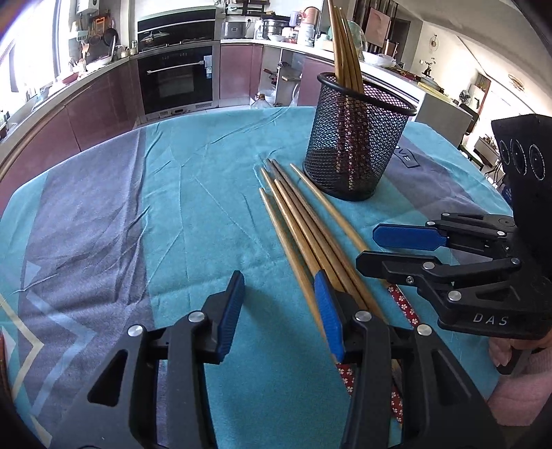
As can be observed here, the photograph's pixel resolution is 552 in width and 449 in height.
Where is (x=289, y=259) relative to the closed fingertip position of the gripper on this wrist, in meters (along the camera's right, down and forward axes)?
(0.007, -0.012, 0.004)

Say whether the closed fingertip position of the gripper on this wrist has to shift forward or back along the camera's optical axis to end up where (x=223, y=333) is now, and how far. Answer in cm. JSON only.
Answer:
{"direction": "back", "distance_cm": 5.8}

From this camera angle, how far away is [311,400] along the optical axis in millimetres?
84

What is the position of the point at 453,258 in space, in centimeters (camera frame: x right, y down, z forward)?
(17.0, 3.4, 15.2)

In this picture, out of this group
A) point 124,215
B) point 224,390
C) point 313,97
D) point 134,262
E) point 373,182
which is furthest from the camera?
point 313,97

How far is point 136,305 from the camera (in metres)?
0.104

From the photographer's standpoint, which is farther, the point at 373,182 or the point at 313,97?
the point at 313,97

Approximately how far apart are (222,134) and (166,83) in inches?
84.29

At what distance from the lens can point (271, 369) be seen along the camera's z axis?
0.309 feet

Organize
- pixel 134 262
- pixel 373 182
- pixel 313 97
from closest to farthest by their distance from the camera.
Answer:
pixel 134 262 → pixel 373 182 → pixel 313 97

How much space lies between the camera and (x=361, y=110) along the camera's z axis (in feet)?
0.396

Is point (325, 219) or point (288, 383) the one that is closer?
point (288, 383)

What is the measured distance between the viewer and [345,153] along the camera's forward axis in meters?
0.152

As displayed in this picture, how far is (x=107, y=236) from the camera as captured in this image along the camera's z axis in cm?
13.0

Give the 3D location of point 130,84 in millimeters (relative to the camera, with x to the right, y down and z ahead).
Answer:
(-1446, -1360, 1355)

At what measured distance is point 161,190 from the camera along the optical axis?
16.8cm

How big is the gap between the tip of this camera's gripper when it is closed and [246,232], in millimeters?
40

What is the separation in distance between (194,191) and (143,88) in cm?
225.5

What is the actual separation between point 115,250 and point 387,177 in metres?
0.277

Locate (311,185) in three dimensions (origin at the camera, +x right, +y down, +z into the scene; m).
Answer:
(0.028, -0.033, 0.184)

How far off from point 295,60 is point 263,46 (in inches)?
23.05

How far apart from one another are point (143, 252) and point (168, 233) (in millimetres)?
25

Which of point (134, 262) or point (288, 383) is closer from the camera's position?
point (288, 383)

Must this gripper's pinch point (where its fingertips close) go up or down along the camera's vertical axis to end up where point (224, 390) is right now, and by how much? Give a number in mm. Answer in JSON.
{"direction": "down", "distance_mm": 53}

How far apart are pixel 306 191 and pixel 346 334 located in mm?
134

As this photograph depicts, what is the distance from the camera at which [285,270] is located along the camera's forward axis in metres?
0.131

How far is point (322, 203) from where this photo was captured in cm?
17.3
